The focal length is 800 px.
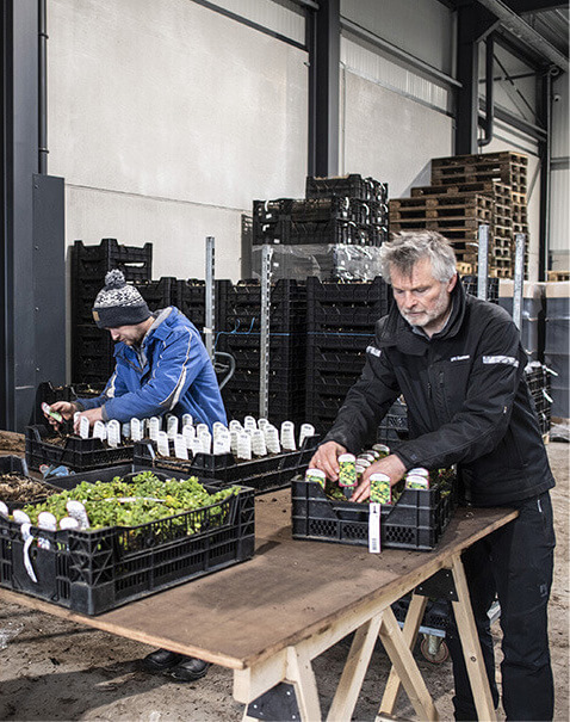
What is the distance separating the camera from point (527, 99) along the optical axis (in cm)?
1759

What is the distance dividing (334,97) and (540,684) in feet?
31.5

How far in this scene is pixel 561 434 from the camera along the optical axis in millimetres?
10492

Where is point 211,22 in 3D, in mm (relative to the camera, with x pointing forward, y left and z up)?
(9484, 872, 4029)

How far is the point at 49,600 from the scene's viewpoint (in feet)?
6.98

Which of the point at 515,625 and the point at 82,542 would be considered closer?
the point at 82,542

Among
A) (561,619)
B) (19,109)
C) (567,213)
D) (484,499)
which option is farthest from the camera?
(567,213)

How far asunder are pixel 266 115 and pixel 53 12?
11.5 ft

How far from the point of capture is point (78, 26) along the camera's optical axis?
25.8 ft

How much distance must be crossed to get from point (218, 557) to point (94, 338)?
19.3ft

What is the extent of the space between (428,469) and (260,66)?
8629mm

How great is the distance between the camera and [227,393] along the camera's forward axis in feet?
26.1

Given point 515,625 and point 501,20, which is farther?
point 501,20

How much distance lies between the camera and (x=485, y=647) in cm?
329

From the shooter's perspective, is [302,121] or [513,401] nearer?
[513,401]

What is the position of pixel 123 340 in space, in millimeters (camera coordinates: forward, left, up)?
(4293, 870, 109)

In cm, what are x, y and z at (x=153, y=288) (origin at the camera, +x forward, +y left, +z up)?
(789, 130, 72)

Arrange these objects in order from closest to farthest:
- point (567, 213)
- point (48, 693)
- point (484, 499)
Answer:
point (484, 499) < point (48, 693) < point (567, 213)

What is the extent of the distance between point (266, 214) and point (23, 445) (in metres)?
5.77

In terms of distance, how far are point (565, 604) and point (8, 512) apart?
377 cm

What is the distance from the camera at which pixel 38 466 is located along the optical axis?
3777mm

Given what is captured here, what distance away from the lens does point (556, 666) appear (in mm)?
4066

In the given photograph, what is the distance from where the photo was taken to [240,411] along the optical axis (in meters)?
7.85
